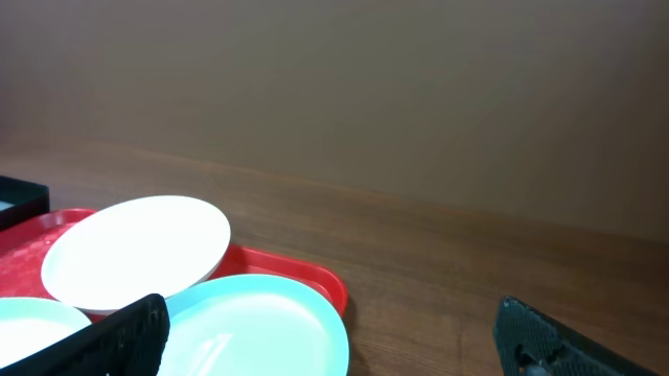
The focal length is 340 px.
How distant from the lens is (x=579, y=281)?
0.429 meters

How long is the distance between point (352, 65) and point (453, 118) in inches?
7.15

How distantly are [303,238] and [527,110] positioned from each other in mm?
384

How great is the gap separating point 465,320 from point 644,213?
39.9 centimetres

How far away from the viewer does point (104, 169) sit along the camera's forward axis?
0.610 m

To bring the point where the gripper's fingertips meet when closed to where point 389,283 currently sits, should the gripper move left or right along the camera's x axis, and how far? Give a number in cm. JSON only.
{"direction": "right", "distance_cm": 6.8}

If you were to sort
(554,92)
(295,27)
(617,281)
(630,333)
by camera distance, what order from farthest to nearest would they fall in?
(295,27), (554,92), (617,281), (630,333)

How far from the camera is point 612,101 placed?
1.559 ft

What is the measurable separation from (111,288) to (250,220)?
7.62 inches

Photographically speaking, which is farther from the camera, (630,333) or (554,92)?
(554,92)

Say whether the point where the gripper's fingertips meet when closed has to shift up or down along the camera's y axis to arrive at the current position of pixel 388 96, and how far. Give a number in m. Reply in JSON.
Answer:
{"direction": "up", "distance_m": 0.181}

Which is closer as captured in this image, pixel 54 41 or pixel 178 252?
pixel 178 252

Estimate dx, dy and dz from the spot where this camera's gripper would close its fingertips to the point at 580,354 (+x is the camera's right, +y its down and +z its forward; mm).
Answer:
(47, -3, -31)

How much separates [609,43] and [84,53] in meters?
0.892

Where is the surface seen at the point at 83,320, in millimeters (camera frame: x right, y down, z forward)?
(-217, 117, 294)

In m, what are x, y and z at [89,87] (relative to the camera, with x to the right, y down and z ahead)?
(-0.499, -0.205, 0.693)

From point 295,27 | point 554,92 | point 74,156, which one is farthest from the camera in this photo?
point 74,156

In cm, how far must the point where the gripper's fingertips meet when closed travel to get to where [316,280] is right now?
29.4

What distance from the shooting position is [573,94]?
1.586ft

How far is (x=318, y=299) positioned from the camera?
31.6 cm

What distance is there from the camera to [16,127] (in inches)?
30.25

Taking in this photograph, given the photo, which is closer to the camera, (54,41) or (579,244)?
(579,244)

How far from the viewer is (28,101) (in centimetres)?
74.8

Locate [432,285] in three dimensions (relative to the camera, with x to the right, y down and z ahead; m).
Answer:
(0.119, 0.117, 0.400)

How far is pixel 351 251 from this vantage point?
0.447 m

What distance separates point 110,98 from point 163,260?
481 mm

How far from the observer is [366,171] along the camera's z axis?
0.613 meters
